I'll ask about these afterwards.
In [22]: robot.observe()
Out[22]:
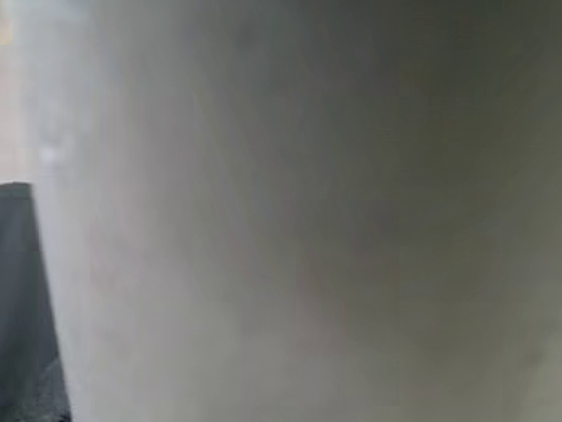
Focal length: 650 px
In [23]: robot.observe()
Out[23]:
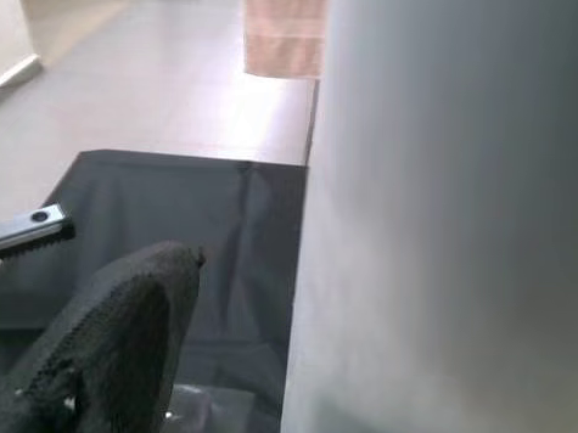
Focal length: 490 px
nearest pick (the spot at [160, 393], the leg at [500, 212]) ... The leg at [500, 212]
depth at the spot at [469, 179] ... 37 mm
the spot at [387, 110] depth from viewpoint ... 37 mm
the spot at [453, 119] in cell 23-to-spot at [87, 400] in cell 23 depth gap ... 28 mm
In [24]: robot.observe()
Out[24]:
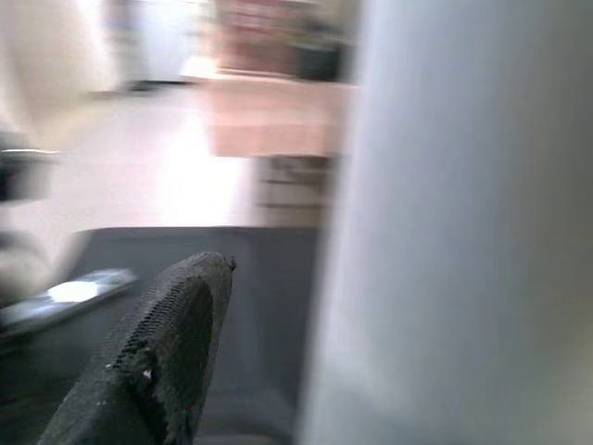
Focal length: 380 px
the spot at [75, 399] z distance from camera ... 56 mm
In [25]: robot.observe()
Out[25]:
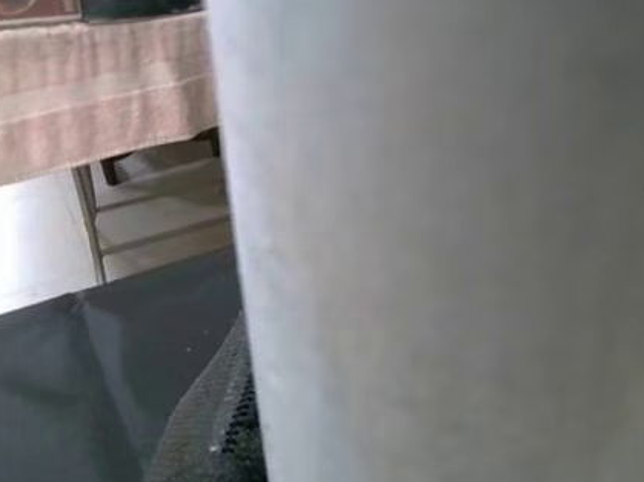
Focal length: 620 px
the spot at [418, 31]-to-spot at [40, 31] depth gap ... 593 mm
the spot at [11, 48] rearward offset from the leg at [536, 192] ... 594 mm
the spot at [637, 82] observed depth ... 37 mm
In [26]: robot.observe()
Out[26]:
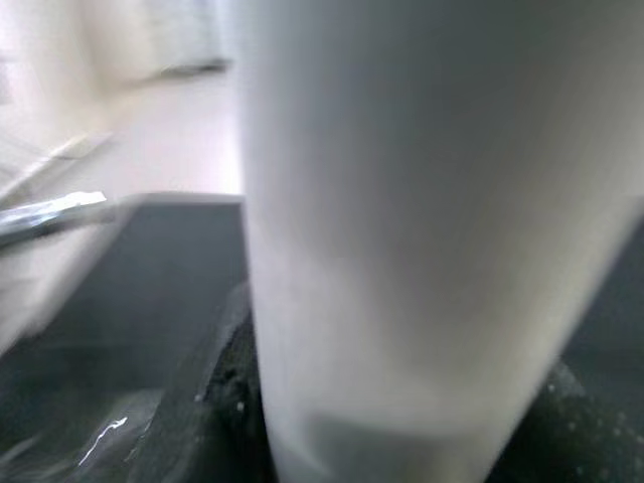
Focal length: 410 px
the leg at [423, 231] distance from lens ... 43 mm
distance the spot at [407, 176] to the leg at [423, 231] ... 6 mm
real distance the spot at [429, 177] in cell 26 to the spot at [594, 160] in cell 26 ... 17 mm
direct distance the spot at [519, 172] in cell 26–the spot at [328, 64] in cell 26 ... 22 mm
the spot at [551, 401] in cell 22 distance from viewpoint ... 51 mm
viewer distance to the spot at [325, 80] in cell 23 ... 43 mm
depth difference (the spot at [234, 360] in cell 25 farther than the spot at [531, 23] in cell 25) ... 38 mm
